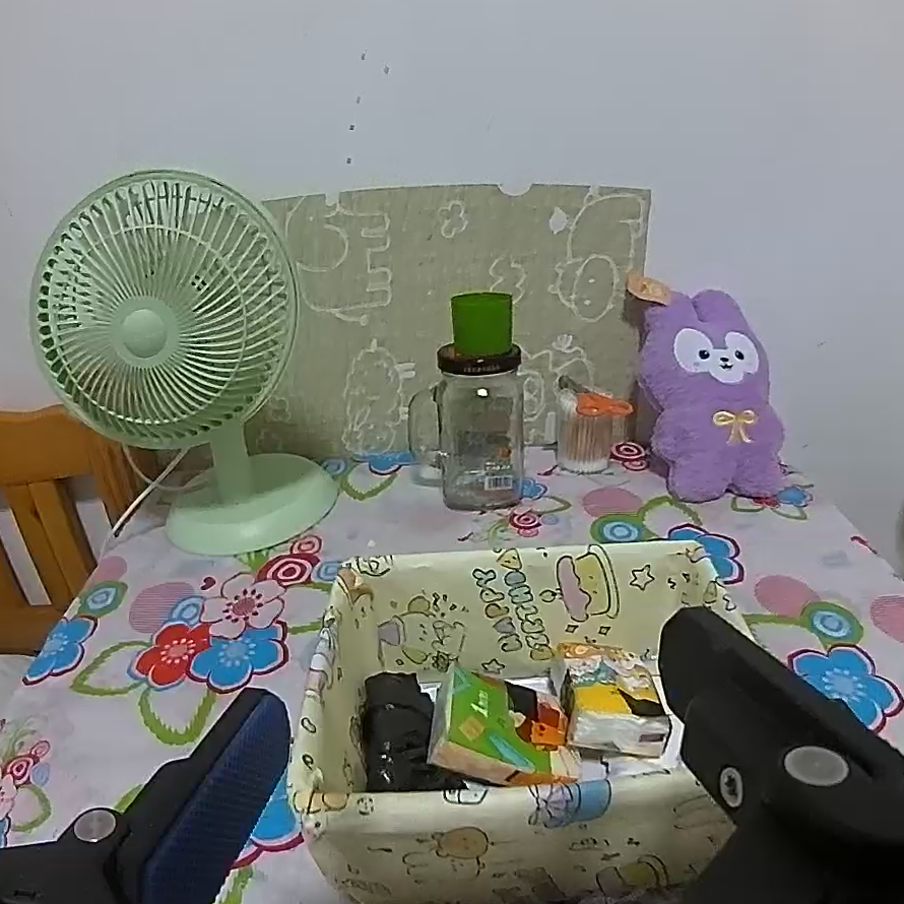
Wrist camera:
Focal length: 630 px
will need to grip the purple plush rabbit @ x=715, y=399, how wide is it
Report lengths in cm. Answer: I'd say 13.5 centimetres.
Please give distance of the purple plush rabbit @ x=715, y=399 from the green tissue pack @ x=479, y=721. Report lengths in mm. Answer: Estimated: 398 millimetres.
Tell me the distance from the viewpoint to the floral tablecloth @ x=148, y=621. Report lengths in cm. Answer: Estimated at 41.2 centimetres.
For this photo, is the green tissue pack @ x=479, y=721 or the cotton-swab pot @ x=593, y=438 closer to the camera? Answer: The green tissue pack sits closer.
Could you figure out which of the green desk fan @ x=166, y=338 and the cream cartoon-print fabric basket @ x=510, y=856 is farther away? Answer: The green desk fan, by depth.
